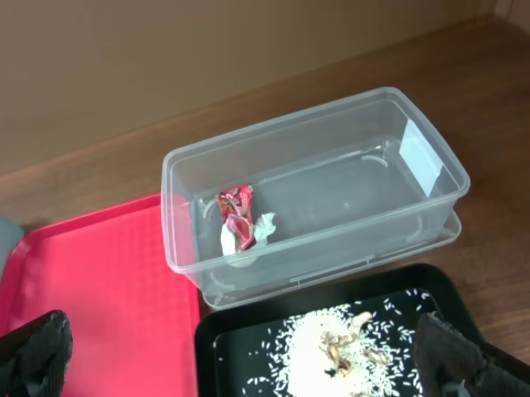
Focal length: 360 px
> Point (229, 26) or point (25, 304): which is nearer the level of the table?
Point (25, 304) is lower.
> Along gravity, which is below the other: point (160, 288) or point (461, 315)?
Point (160, 288) is lower.
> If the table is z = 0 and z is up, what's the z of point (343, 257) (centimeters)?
Its height is 2.2 cm.
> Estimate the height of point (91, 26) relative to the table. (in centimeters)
Its height is 20.1 cm.
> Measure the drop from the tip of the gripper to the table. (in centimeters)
The tips are 31.1 cm up.
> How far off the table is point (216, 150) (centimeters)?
It's 8.8 cm up.
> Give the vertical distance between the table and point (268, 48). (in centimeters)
It's 7.3 cm up.
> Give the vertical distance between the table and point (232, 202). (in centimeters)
It's 2.1 cm up.
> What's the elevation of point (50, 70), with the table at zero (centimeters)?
Its height is 15.9 cm.
